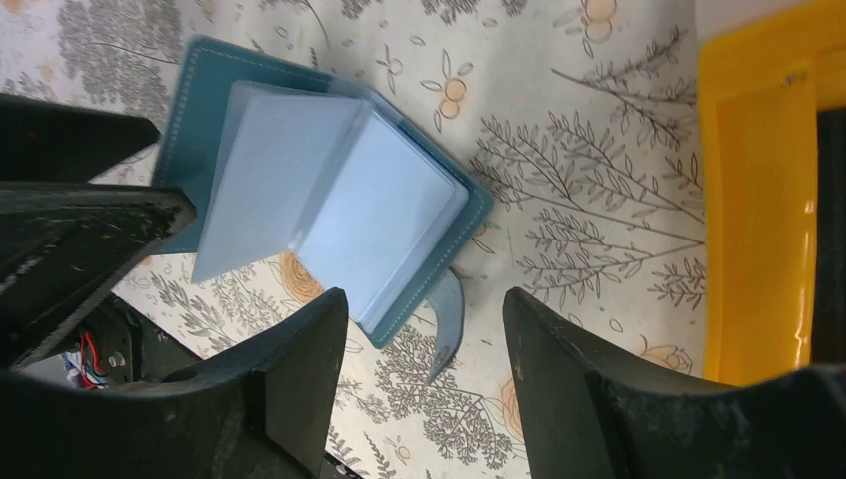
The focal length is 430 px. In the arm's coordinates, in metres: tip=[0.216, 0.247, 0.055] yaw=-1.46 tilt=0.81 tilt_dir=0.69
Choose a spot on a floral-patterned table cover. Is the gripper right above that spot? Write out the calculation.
Floral-patterned table cover: pixel (545, 85)
Spot straight below the gripper: (483, 262)
Offset right in the picture: about 0.024 m
Offset up in the picture: about 0.073 m
Picture right, in the arm's axes = (cos(yaw), sin(yaw)) = (cos(-1.46), sin(-1.46)) = (0.111, -0.994)
Picture up, in the arm's axes = (-sin(yaw), cos(yaw)) = (0.994, 0.111)
Move = offset right * picture right + offset up * picture up = 0.024 * (0.111, -0.994) + 0.073 * (0.994, 0.111) = (0.075, -0.016) m
Goal = tip + move = (0.216, 0.247) + (0.075, -0.016) = (0.291, 0.231) m
Length of the move = sqrt(0.075^2 + (-0.016)^2) = 0.077 m
Lined up (within 0.02 m)? 0.077 >= 0.02, so no
